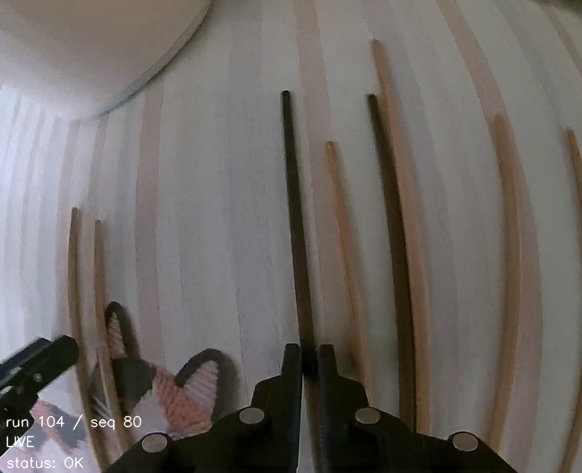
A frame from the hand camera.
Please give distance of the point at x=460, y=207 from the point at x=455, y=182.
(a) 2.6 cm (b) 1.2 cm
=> (b) 1.2 cm
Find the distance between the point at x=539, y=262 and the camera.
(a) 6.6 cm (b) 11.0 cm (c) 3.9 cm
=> (b) 11.0 cm
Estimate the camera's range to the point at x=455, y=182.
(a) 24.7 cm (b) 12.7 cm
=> (b) 12.7 cm
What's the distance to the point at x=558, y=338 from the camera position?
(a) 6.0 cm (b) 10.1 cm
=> (b) 10.1 cm
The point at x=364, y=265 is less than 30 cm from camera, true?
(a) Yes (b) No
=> (a) Yes
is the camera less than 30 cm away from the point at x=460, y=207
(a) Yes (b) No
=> (a) Yes
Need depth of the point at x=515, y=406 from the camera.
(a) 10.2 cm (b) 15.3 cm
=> (a) 10.2 cm
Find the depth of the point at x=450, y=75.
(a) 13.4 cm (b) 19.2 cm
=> (a) 13.4 cm
